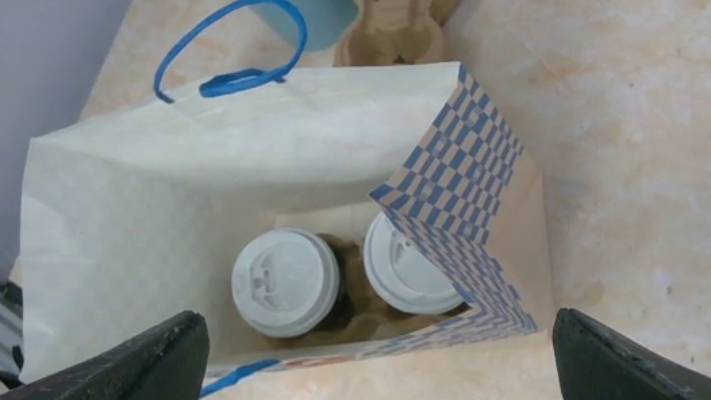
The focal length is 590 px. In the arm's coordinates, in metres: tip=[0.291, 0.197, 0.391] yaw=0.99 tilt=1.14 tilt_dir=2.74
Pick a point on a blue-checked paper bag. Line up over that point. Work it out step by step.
Blue-checked paper bag: at (161, 183)
Going straight down, the gripper lands at: (546, 367)
Gap right in the image ≈ -0.268 m
Gap up in the image ≈ 0.137 m
Image right, in the arm's axes = (cos(yaw), sin(yaw)) = (cos(0.99), sin(0.99)) = (0.549, 0.836)
Image up, in the arm's axes = (-sin(yaw), cos(yaw)) = (-0.836, 0.549)
Move = gap right × image right + gap up × image up = -0.268 × (0.549, 0.836) + 0.137 × (-0.836, 0.549) = (-0.262, -0.149) m
Target = tip + move = (0.291, 0.197) + (-0.262, -0.149) = (0.029, 0.048) m
Length of the move = √((-0.262)² + (-0.149)²) = 0.301 m
Lined up already (within 0.02 m)? 0.301 ≥ 0.02, so no
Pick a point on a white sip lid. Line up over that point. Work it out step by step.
White sip lid: at (285, 272)
Going straight down, the gripper lands at: (546, 367)
Gap right in the image ≈ -0.189 m
Gap up in the image ≈ 0.073 m
Image right, in the arm's axes = (cos(yaw), sin(yaw)) = (cos(0.99), sin(0.99)) = (0.549, 0.836)
Image up, in the arm's axes = (-sin(yaw), cos(yaw)) = (-0.836, 0.549)
Move = gap right × image right + gap up × image up = -0.189 × (0.549, 0.836) + 0.073 × (-0.836, 0.549) = (-0.165, -0.118) m
Target = tip + move = (0.291, 0.197) + (-0.165, -0.118) = (0.126, 0.079) m
Length of the move = √((-0.165)² + (-0.118)²) = 0.203 m
Lined up already (within 0.02 m)? 0.203 ≥ 0.02, so no
